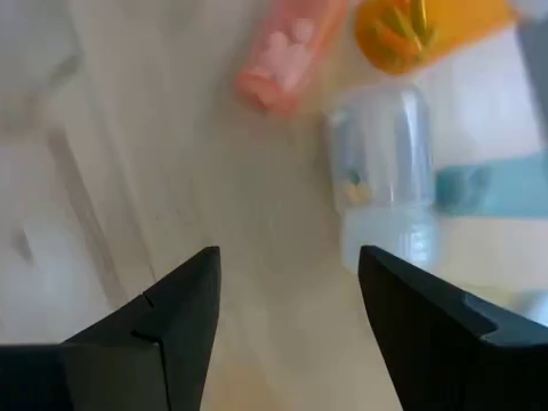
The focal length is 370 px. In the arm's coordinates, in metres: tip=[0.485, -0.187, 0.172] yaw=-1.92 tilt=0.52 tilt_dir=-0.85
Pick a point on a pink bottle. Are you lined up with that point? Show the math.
Pink bottle: pixel (300, 27)
Going straight down, the gripper lands at: (271, 259)
Offset right in the image ≈ 0.005 m
Offset up in the image ≈ 0.082 m
Image right, in the arm's axes = (cos(yaw), sin(yaw)) = (cos(-1.92), sin(-1.92)) = (-0.342, -0.940)
Image up, in the arm's axes = (-sin(yaw), cos(yaw)) = (0.940, -0.342)
Move = offset right * image right + offset up * image up = 0.005 * (-0.342, -0.940) + 0.082 * (0.940, -0.342) = (0.075, -0.033) m
Goal = tip + move = (0.485, -0.187) + (0.075, -0.033) = (0.560, -0.220) m
Length of the move = sqrt(0.075^2 + (-0.033)^2) = 0.082 m
Lined up (within 0.02 m)? 0.082 >= 0.02, so no
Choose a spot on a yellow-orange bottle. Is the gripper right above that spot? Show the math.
Yellow-orange bottle: pixel (409, 30)
Going straight down, the gripper lands at: (271, 259)
Offset right in the image ≈ 0.045 m
Offset up in the image ≈ 0.083 m
Image right, in the arm's axes = (cos(yaw), sin(yaw)) = (cos(-1.92), sin(-1.92)) = (-0.342, -0.940)
Image up, in the arm's axes = (-sin(yaw), cos(yaw)) = (0.940, -0.342)
Move = offset right * image right + offset up * image up = 0.045 * (-0.342, -0.940) + 0.083 * (0.940, -0.342) = (0.063, -0.071) m
Goal = tip + move = (0.485, -0.187) + (0.063, -0.071) = (0.548, -0.258) m
Length of the move = sqrt(0.063^2 + (-0.071)^2) = 0.095 m
Lined up (within 0.02 m)? 0.095 >= 0.02, so no
